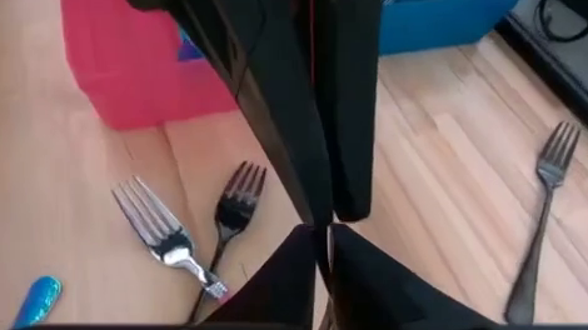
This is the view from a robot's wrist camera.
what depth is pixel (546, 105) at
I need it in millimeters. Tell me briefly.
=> The z-distance from the camera to pixel (546, 105) is 415 millimeters.
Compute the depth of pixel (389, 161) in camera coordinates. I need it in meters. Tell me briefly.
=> Pixel (389, 161) lies at roughly 0.341 meters from the camera.
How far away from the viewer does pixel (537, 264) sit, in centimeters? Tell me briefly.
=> From the viewpoint of this photo, pixel (537, 264) is 30.7 centimeters away.
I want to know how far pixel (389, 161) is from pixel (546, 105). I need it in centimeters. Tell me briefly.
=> In the real scene, pixel (389, 161) and pixel (546, 105) are separated by 20.1 centimeters, point to point.
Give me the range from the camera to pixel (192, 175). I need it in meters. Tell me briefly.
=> Measured from the camera, pixel (192, 175) is 0.302 meters away.
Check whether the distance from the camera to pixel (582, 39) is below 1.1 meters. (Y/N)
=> N
